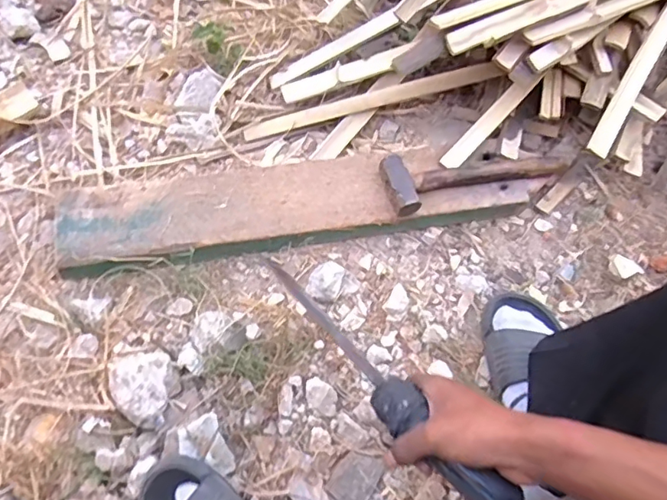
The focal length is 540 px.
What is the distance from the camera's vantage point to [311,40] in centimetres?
85.5

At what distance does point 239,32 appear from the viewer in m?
0.864

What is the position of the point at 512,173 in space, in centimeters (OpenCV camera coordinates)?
(25.9, -11.0, 79.2)

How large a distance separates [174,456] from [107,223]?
0.308m

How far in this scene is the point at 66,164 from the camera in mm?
776

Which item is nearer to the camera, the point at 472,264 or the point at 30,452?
the point at 30,452

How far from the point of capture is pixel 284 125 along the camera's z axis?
2.709ft

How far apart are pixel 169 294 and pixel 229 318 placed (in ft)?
0.282

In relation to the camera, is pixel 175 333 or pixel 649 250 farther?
pixel 649 250

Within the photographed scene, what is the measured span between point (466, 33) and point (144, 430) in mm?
653

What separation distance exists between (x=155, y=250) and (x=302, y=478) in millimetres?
346

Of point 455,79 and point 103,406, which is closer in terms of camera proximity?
point 103,406

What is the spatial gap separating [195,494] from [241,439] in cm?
9.3

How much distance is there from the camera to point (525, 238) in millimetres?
830

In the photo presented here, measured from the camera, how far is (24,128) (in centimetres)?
78.9

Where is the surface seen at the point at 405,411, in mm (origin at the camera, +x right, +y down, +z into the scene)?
(60, 135, 450)

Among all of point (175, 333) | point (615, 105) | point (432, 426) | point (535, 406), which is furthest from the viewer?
point (615, 105)

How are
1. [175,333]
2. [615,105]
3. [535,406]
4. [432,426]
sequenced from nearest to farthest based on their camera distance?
[432,426] < [535,406] < [175,333] < [615,105]

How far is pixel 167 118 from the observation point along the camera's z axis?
0.810 metres

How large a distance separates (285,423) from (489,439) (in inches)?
13.67

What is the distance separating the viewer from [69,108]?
0.809 m

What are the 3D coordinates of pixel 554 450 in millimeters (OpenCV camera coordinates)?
(152, 139, 379)

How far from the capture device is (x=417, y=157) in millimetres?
802
